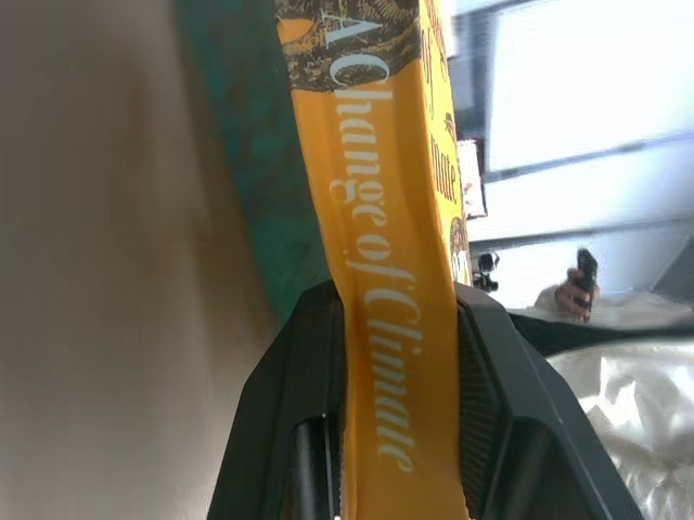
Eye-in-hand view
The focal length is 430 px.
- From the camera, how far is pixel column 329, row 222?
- 7.6 cm
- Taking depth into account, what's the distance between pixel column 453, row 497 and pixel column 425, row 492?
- 0.5 cm
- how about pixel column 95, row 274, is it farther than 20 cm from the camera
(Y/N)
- N
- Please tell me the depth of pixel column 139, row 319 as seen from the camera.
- 12.1 cm
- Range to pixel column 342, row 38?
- 7.1 cm
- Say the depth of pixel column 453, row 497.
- 7.7 cm
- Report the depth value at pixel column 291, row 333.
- 7.4 cm
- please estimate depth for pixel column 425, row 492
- 7.9 cm
